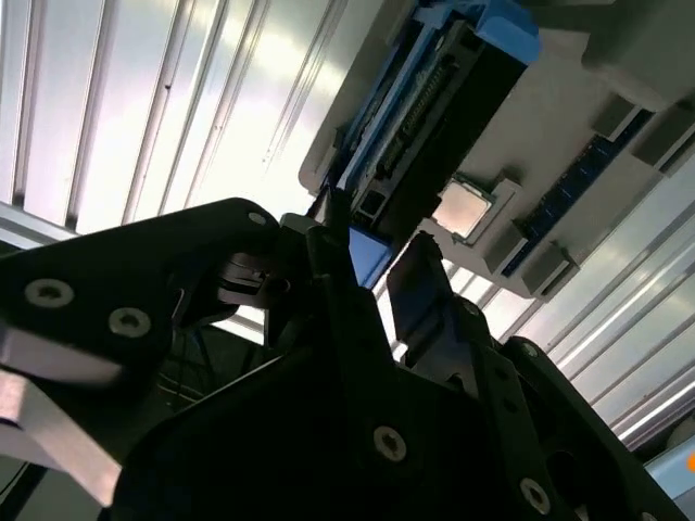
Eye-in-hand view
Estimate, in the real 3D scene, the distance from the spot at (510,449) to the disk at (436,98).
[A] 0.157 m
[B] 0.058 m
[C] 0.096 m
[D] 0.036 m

[C] 0.096 m

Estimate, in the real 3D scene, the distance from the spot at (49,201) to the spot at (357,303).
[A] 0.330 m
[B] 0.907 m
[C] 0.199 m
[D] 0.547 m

[A] 0.330 m

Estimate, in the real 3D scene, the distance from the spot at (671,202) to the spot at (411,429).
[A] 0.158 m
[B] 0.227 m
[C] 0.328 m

[C] 0.328 m

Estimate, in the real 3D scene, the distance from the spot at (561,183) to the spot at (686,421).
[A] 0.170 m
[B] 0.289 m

[B] 0.289 m

